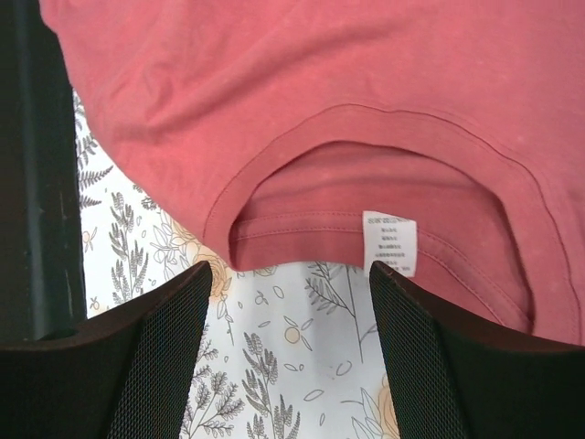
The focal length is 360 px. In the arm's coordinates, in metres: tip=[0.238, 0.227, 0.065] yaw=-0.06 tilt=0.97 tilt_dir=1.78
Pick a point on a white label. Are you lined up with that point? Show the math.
White label: pixel (388, 235)
Going straight down, the gripper lands at: (325, 262)
Error right in the picture ≈ 0.034 m
Error up in the picture ≈ 0.014 m
Picture right, in the arm's axes = (cos(yaw), sin(yaw)) = (cos(-0.06), sin(-0.06)) = (0.998, -0.060)
Picture up, in the arm's axes = (-sin(yaw), cos(yaw)) = (0.060, 0.998)
Move = error right × picture right + error up × picture up = 0.034 × (0.998, -0.060) + 0.014 × (0.060, 0.998) = (0.035, 0.012) m
Target = tip + move = (0.238, 0.227) + (0.035, 0.012) = (0.273, 0.239) m
Length of the move = √(0.035² + 0.012²) = 0.037 m
Lined up (within 0.02 m)? 0.037 ≥ 0.02, so no
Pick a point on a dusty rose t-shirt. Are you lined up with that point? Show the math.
Dusty rose t-shirt: pixel (275, 119)
Going straight down, the gripper lands at: (325, 262)
Error right in the picture ≈ -0.030 m
Error up in the picture ≈ 0.082 m
Picture right, in the arm's axes = (cos(yaw), sin(yaw)) = (cos(-0.06), sin(-0.06)) = (0.998, -0.060)
Picture up, in the arm's axes = (-sin(yaw), cos(yaw)) = (0.060, 0.998)
Move = error right × picture right + error up × picture up = -0.030 × (0.998, -0.060) + 0.082 × (0.060, 0.998) = (-0.025, 0.084) m
Target = tip + move = (0.238, 0.227) + (-0.025, 0.084) = (0.213, 0.311) m
Length of the move = √((-0.025)² + 0.084²) = 0.088 m
Lined up (within 0.02 m)? 0.088 ≥ 0.02, so no
